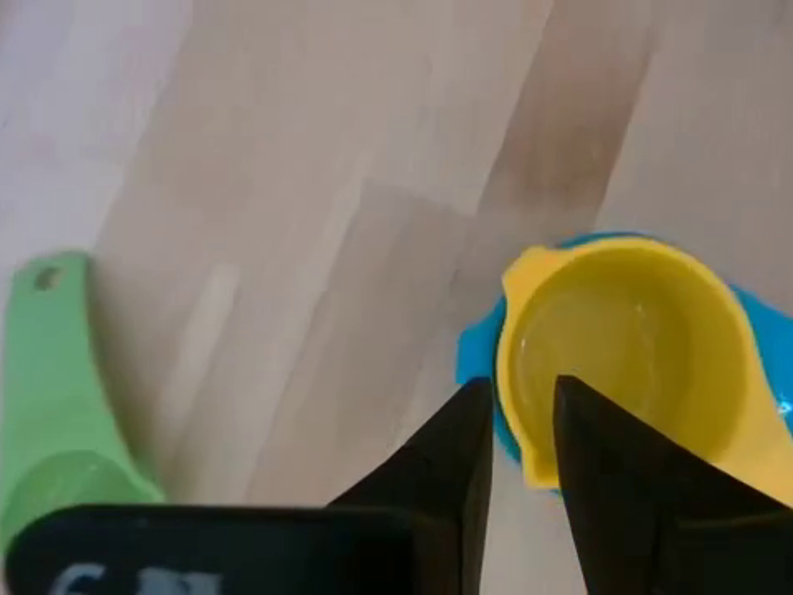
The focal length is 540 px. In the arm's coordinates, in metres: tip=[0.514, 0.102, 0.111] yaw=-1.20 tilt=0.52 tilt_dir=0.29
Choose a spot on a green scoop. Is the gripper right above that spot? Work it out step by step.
Green scoop: pixel (52, 412)
Spot straight below the gripper: (485, 397)
Offset right in the picture ≈ -0.156 m
Offset up in the picture ≈ -0.005 m
Picture right, in the arm's axes = (cos(yaw), sin(yaw)) = (cos(-1.20), sin(-1.20)) = (0.362, -0.932)
Picture up, in the arm's axes = (-sin(yaw), cos(yaw)) = (0.932, 0.362)
Move = offset right × picture right + offset up × picture up = -0.156 × (0.362, -0.932) + (-0.005) × (0.932, 0.362) = (-0.061, 0.144) m
Goal = tip + move = (0.514, 0.102) + (-0.061, 0.144) = (0.453, 0.246) m
Length of the move = √((-0.061)² + 0.144²) = 0.156 m
Lined up (within 0.02 m)? 0.156 ≥ 0.02, so no
